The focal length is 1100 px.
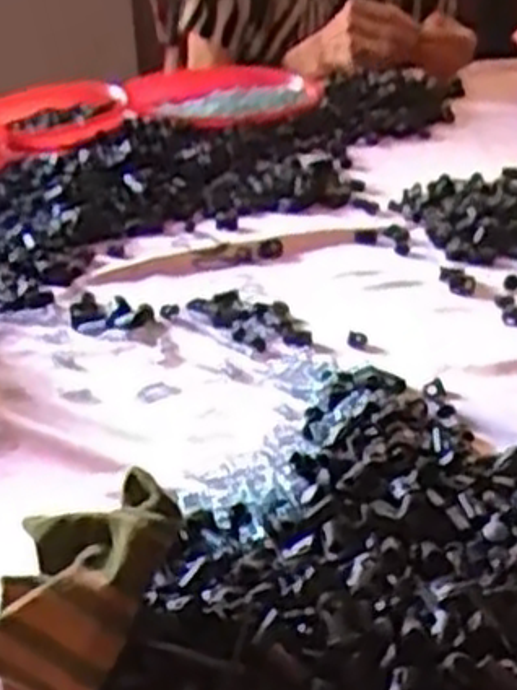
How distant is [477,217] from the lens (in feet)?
2.946

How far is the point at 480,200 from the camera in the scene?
0.925 m

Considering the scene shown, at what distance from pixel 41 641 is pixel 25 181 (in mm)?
633

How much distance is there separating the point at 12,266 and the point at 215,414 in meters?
0.287

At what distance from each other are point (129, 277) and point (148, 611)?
422 mm

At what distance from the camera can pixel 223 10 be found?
1.477 m

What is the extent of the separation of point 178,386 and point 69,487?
4.90 inches

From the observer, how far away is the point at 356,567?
45.4 centimetres

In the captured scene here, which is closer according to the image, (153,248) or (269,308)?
(269,308)

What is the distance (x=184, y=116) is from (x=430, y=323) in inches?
19.25

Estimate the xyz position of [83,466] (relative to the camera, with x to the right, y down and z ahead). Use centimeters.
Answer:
(-9.5, 6.6, 59.7)

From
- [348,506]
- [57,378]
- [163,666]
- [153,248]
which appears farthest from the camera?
[153,248]

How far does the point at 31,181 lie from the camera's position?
39.08 inches

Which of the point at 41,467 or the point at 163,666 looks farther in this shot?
the point at 41,467

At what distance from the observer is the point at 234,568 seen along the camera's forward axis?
486mm

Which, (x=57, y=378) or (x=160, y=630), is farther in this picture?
(x=57, y=378)

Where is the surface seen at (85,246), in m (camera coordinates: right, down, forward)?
(-0.136, -0.076, 0.883)

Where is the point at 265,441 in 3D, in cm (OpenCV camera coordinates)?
(0.4, 5.4, 61.3)

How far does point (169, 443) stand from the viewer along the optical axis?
61.5 centimetres

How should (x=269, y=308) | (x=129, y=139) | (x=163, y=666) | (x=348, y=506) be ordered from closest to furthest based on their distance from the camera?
(x=163, y=666) → (x=348, y=506) → (x=269, y=308) → (x=129, y=139)

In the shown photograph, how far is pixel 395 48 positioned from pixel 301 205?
0.436 meters

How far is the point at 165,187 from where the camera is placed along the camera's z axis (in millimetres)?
994

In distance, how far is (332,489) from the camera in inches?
20.98
